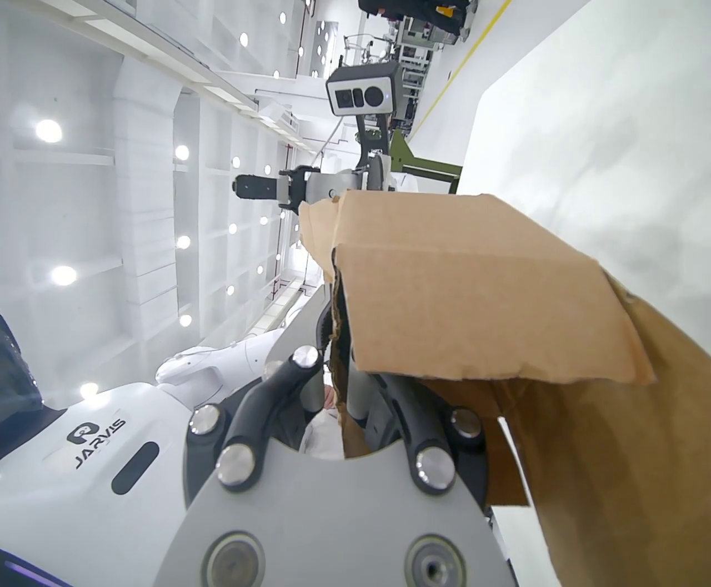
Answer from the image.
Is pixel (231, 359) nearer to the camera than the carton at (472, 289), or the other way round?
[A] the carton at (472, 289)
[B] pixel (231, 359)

A

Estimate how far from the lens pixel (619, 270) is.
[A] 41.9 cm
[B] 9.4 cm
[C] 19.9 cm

C

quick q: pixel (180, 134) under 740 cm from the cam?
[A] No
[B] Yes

B

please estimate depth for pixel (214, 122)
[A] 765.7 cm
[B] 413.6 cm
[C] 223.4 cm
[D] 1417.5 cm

B

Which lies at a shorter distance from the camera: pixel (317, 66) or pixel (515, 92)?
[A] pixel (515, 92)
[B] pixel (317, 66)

A

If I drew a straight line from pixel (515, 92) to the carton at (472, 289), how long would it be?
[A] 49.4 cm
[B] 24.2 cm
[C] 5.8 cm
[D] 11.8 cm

A

